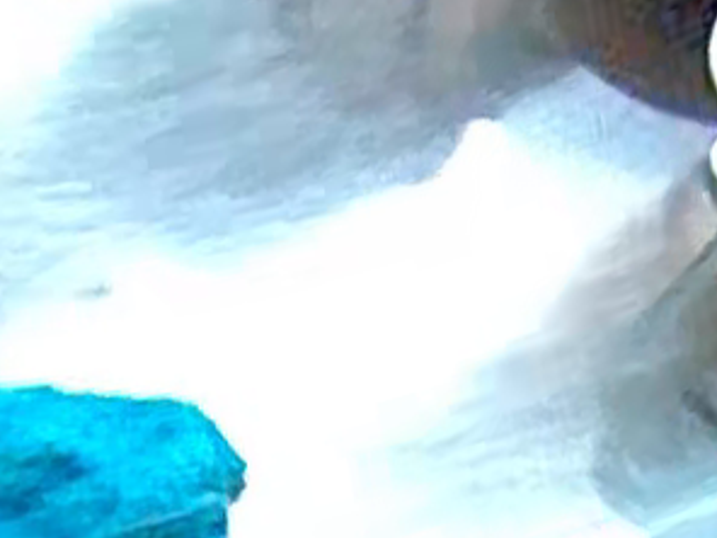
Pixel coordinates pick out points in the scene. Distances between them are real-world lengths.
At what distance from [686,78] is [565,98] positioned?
7.8 cm

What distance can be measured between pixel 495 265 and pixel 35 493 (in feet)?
1.064

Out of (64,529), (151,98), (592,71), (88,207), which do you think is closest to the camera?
(64,529)

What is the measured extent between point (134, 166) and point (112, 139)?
18mm

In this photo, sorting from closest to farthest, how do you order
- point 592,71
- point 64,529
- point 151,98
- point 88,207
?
point 64,529 → point 88,207 → point 151,98 → point 592,71

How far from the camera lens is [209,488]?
669 millimetres

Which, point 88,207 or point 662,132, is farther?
point 662,132

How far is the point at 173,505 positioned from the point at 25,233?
0.677 ft

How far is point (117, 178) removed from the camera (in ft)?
2.792

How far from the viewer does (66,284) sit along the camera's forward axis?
793mm

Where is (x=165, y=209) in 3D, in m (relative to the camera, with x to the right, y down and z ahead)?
(-0.097, -0.030, 0.852)

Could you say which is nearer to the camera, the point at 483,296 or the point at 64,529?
the point at 64,529

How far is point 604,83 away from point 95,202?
341 mm

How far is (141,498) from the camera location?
26.15 inches

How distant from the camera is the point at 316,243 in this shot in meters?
0.861

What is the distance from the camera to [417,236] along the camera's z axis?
891 millimetres

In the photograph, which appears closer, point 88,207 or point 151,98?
point 88,207

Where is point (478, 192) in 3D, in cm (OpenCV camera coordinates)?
(6.3, -4.0, 87.9)

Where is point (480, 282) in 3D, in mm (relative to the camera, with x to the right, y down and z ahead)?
(67, 7, 910)

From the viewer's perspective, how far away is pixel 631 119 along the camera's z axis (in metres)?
0.936

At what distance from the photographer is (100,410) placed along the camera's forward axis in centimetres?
69.7

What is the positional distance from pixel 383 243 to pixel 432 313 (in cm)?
5.1

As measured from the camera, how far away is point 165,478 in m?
0.666
